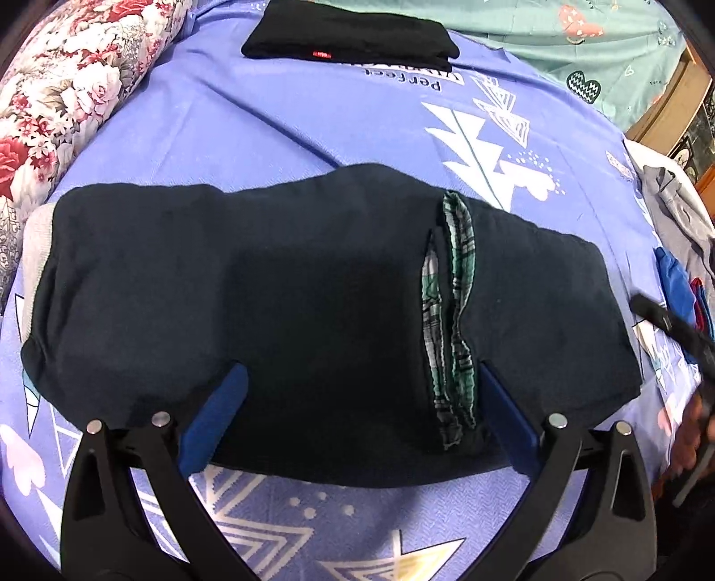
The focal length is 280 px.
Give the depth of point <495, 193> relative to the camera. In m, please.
The z-distance from the camera to point <495, 193> is 0.214 metres.

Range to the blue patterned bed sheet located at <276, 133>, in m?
From where the picture was taken, the blue patterned bed sheet located at <276, 133> is about 0.195 metres away.

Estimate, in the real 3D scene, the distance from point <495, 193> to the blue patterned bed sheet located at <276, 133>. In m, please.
A straight line from point <495, 193> to the blue patterned bed sheet located at <276, 133> would be 0.196 metres long.

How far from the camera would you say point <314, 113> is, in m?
Point <314, 113> is at a depth of 0.207 metres.

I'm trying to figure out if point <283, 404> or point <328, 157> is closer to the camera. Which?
Of the two, point <283, 404> and point <328, 157>, the one nearest the camera is point <283, 404>.

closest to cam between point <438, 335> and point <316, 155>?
Looking at point <438, 335> and point <316, 155>, the camera sits closer to point <438, 335>.

